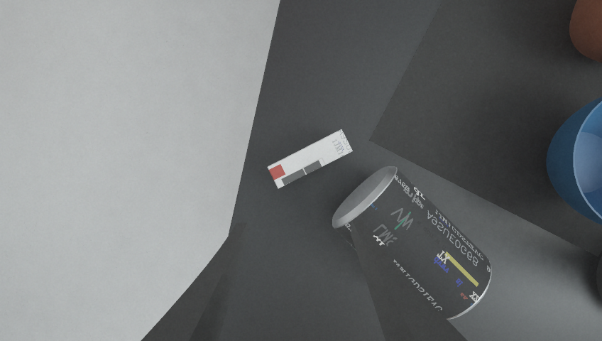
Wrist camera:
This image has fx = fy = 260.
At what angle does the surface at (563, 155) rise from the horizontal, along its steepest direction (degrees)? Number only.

82

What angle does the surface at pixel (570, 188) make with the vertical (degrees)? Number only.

7

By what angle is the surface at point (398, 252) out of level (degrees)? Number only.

20

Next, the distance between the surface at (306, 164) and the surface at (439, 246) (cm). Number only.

12.0

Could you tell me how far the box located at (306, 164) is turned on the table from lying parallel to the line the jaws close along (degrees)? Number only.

26

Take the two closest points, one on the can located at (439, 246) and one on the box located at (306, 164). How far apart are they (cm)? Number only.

3.0

